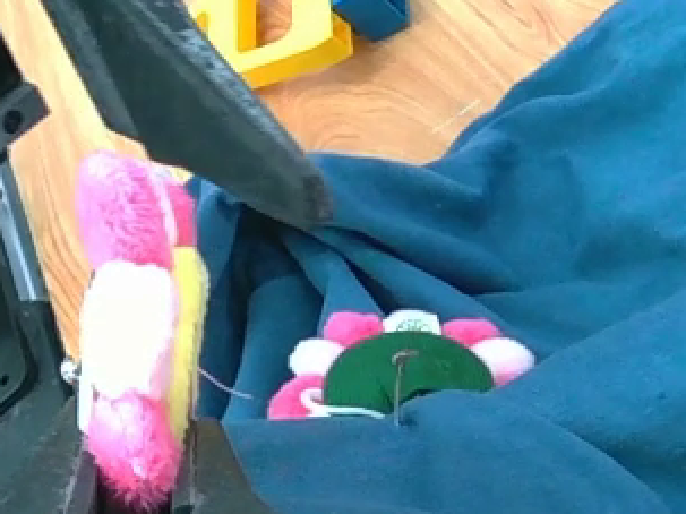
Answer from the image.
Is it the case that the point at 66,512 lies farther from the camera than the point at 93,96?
nope

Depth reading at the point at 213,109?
186 mm

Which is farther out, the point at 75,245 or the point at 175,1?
the point at 75,245

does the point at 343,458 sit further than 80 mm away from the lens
yep

